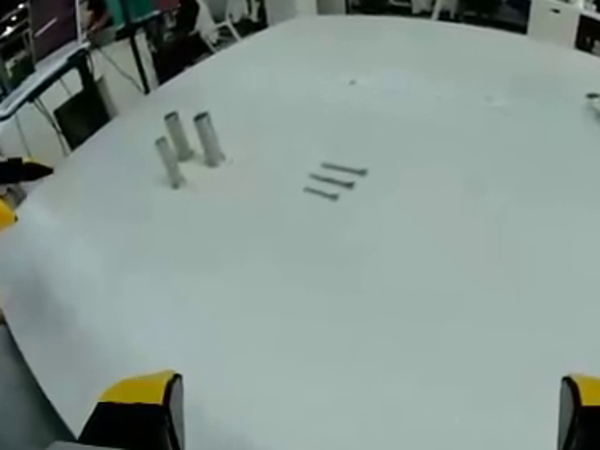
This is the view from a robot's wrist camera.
| the pins at (x=208, y=139) depth value | 0.378 metres |
| more distant of point (x=508, y=249) / point (x=469, y=13) | Point (x=469, y=13) |
| point (x=366, y=316) z distance from camera | 0.228 metres |
| farther from lens, point (x=568, y=13) or point (x=130, y=184) | Point (x=568, y=13) |
